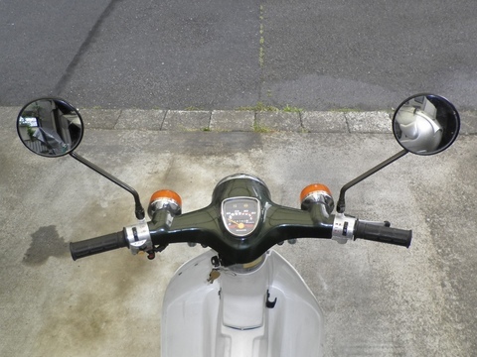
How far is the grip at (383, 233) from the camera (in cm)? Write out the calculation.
Edge pixels: (354, 228), (412, 237)
True size: about 11.6 cm
Apparent size = sqrt((412 - 354)^2 + (237 - 228)^2) = 59 px
Focal length: about 370 px
Distance = focal length * true size / apparent size = 370 * 11.6 / 59 = 72.7 cm
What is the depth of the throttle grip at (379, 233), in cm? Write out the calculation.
Edge pixels: (354, 228), (412, 237)
True size: about 11.6 cm
Apparent size = sqrt((412 - 354)^2 + (237 - 228)^2) = 59 px
Distance = focal length * true size / apparent size = 370 * 11.6 / 59 = 72.7 cm
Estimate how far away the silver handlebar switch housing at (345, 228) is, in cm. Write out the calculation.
Edge pixels: (343, 213), (339, 243)
True size: about 6.1 cm
Apparent size = sqrt((343 - 339)^2 + (243 - 213)^2) = 30 px
Distance = focal length * true size / apparent size = 370 * 6.1 / 30 = 75.2 cm
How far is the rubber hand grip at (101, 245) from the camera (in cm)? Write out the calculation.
Edge pixels: (70, 252), (125, 237)
True size: about 11.1 cm
Apparent size = sqrt((125 - 70)^2 + (252 - 237)^2) = 57 px
Distance = focal length * true size / apparent size = 370 * 11.1 / 57 = 72.1 cm
